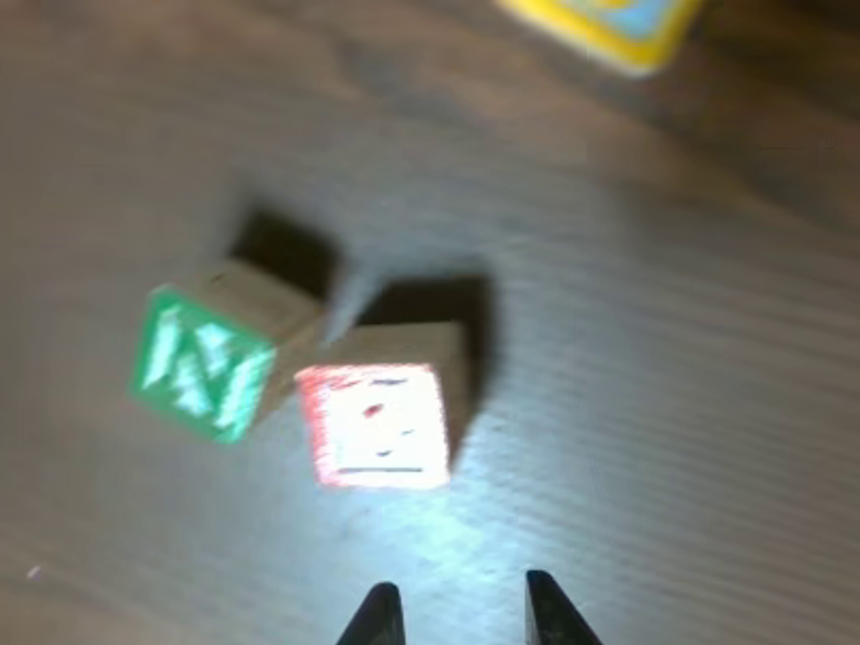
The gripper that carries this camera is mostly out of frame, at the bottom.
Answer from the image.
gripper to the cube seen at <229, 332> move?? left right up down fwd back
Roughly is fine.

Left 47 mm, up 18 mm and forward 70 mm

